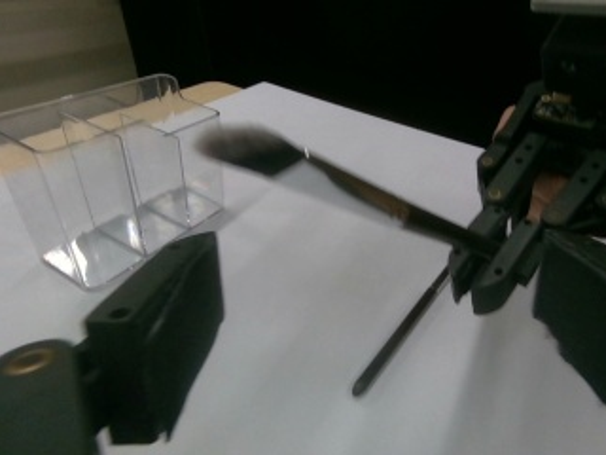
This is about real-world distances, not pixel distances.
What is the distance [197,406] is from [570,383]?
0.720 ft

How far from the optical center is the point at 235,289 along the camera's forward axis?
0.286 m

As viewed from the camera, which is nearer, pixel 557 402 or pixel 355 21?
pixel 557 402

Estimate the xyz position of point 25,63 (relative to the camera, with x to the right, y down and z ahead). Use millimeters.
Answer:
(-842, -501, 1327)

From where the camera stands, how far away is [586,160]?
0.570 feet

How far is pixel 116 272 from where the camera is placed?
28.7cm

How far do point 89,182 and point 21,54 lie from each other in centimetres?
138.2

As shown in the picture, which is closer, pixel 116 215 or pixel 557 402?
pixel 557 402

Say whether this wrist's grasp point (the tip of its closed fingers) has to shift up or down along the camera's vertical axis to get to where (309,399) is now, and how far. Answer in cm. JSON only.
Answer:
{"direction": "down", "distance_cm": 8.6}

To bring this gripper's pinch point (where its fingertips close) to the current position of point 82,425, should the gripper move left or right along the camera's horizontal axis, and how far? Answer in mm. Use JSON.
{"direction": "left", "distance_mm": 45}

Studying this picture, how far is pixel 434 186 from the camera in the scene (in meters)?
0.413

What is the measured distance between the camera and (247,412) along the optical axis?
0.711ft

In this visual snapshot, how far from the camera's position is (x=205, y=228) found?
33.7cm

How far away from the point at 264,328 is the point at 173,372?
0.633 ft

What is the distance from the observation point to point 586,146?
0.183 meters

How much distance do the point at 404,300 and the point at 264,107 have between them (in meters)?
0.360

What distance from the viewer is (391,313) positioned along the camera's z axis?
27.5cm

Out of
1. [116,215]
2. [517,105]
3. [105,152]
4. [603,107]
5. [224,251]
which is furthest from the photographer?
[224,251]

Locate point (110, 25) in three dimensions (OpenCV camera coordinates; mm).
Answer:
(-662, -700, 1481)

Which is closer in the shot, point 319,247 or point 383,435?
point 383,435

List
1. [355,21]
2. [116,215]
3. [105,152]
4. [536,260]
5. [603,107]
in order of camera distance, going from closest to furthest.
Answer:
[536,260], [603,107], [105,152], [116,215], [355,21]

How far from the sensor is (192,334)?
3.14 inches

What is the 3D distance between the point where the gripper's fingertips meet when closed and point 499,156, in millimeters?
117

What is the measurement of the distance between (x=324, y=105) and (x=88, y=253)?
0.394 m

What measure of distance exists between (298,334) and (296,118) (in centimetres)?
34.0

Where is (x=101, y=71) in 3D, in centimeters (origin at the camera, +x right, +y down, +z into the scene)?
(-71.0, -55.4, 151.7)

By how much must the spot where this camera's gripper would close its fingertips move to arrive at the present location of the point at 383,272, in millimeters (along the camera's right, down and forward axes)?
(42, 26, 196)
